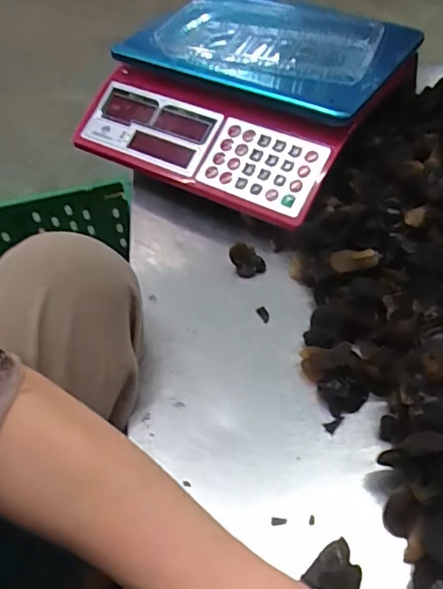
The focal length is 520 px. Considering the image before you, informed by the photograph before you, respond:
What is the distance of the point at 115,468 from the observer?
25.2cm

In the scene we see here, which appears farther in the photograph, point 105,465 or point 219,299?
point 219,299

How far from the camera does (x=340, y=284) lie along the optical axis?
0.456m

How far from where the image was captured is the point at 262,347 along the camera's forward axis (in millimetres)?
441

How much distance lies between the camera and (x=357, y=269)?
45.1 cm

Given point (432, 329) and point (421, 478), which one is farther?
point (432, 329)

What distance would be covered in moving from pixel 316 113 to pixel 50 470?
1.276ft

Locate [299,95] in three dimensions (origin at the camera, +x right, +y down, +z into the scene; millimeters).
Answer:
(77, -197, 509)

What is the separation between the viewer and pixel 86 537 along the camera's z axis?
24.2 cm

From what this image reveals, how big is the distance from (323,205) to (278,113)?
0.344 ft

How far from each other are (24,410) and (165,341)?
207 millimetres

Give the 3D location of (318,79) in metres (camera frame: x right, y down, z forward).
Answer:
(0.095, -0.210, 0.500)

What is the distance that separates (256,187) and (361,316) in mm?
172

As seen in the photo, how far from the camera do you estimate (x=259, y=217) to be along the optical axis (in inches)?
20.27

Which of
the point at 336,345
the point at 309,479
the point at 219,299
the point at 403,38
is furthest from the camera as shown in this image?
the point at 403,38

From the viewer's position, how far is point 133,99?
590 mm

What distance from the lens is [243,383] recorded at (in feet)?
1.373

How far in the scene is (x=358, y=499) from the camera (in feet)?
1.155

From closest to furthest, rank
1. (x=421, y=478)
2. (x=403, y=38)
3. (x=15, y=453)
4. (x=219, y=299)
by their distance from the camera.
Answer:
1. (x=15, y=453)
2. (x=421, y=478)
3. (x=219, y=299)
4. (x=403, y=38)

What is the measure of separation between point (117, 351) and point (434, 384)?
22.3cm

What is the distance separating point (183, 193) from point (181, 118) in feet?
0.267

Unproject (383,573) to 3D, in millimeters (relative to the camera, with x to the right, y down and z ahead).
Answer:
(99, 170, 320)
